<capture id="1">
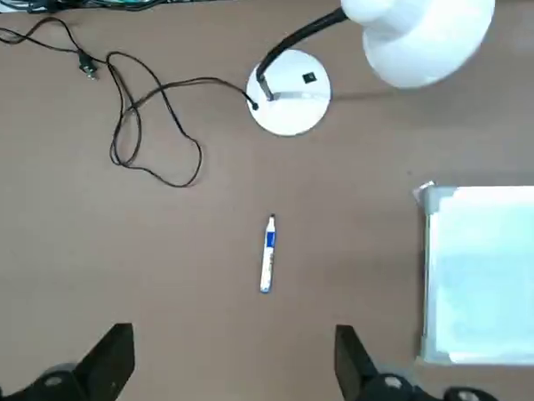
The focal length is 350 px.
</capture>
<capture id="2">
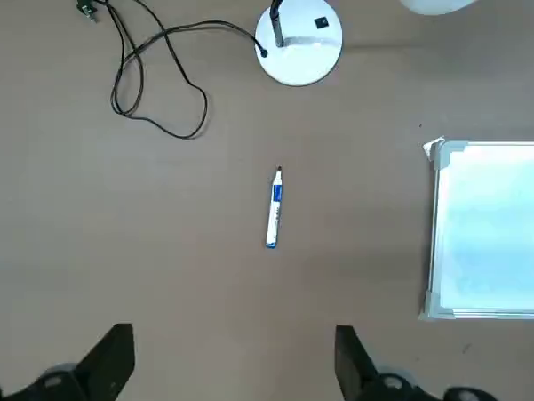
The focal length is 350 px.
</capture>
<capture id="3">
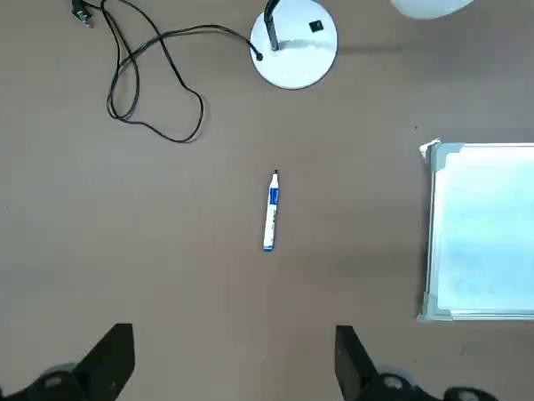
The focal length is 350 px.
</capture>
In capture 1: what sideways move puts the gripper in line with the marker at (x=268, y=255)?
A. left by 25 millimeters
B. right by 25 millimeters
B.
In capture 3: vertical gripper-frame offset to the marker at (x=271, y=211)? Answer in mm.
Up by 9 millimeters
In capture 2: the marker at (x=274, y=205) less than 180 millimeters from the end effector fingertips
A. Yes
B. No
B.
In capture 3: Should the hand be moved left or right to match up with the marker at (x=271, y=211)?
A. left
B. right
B.
